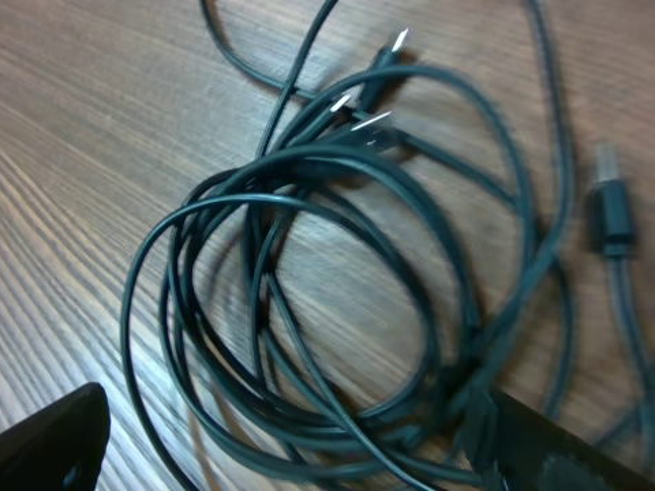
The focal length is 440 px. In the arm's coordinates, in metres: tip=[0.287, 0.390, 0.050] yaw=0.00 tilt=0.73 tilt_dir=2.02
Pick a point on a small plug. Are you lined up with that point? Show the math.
Small plug: at (607, 202)
Going straight down, the gripper lands at: (358, 383)
Error right in the image: about 0.076 m
Error up in the image: about 0.052 m
Image right, in the arm's axes = (cos(yaw), sin(yaw)) = (cos(0.00), sin(0.00)) = (1.000, 0.000)
Image up, in the arm's axes = (-sin(yaw), cos(yaw)) = (0.000, 1.000)
Move = error right * image right + error up * image up = 0.076 * (1.000, 0.000) + 0.052 * (0.000, 1.000) = (0.076, 0.052) m
Target = tip + move = (0.287, 0.390) + (0.076, 0.052) = (0.363, 0.442) m
Distance to move = sqrt(0.076^2 + 0.052^2) = 0.092 m
Lined up (within 0.02 m)? 0.092 >= 0.02, so no
